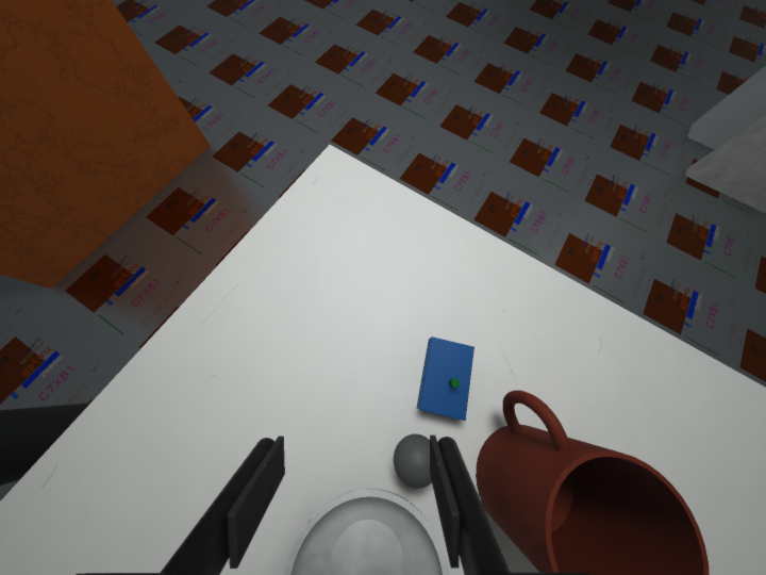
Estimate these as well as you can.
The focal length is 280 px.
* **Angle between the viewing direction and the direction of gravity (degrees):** 19
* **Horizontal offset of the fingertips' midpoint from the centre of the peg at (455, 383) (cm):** 8.5
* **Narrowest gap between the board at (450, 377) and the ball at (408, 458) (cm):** 2.0
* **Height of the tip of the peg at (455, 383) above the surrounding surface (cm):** 1.0
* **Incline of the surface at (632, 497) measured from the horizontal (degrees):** 90
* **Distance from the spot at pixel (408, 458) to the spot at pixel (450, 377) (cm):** 8.0
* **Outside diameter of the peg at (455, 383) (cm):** 0.8
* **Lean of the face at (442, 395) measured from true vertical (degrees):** 90
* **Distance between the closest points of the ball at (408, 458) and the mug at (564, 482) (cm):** 4.0
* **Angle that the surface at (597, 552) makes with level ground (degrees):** 90
